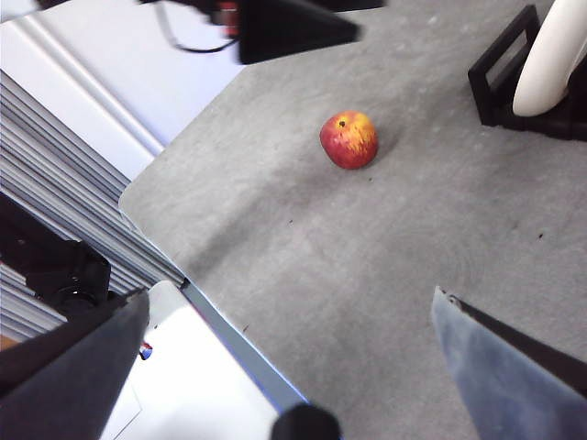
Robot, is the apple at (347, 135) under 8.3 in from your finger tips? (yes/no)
no
